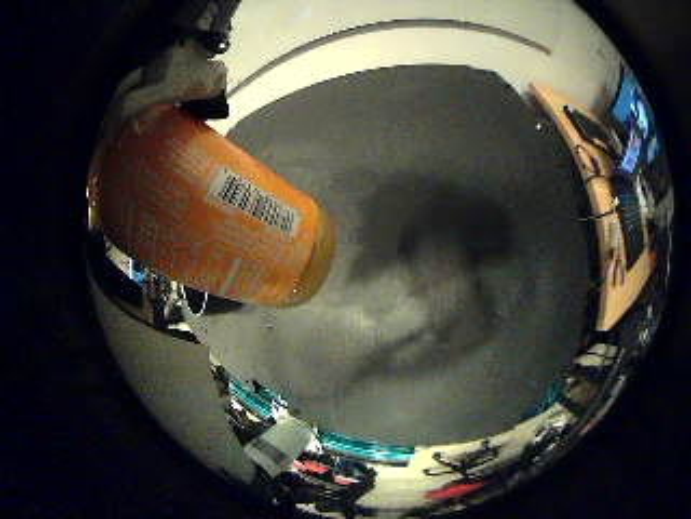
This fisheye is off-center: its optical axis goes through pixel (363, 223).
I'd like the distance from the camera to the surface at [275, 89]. Roughly 18.7 inches
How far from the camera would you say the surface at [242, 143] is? Roughly 18.0 inches
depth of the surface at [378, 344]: Roughly 7.0 inches
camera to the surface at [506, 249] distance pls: Roughly 7.2 inches
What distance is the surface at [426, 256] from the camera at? Roughly 8.2 inches
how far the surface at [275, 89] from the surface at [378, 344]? Roughly 32.9 inches
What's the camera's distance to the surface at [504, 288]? Roughly 6.6 inches
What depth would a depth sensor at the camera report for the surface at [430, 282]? Roughly 7.7 inches
